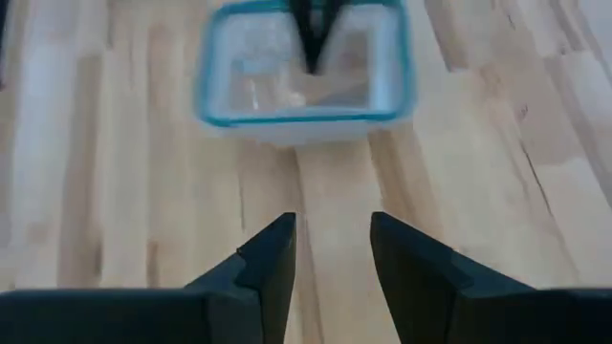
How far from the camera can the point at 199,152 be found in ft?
1.005

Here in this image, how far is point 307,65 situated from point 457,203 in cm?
17.7

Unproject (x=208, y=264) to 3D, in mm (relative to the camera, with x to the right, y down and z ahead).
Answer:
(-89, 80, 274)

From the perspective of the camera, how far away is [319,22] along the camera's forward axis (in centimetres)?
24.8

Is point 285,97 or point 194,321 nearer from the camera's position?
point 194,321

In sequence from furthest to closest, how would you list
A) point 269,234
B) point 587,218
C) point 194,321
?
point 587,218 > point 269,234 > point 194,321

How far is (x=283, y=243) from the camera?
0.080m

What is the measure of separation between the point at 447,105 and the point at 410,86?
0.128 ft

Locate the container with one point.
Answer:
[207,88]

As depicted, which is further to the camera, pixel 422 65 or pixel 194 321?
pixel 422 65

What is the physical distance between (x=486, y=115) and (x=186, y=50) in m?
0.315

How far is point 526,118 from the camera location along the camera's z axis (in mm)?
282

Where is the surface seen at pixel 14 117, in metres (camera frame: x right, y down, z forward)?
(-0.325, -0.064, 0.339)

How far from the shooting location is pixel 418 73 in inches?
12.06

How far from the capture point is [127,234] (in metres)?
0.289

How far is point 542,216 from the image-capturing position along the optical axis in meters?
0.257

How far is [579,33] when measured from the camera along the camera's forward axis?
29.9cm

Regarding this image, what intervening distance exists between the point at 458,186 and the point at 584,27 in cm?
21.1
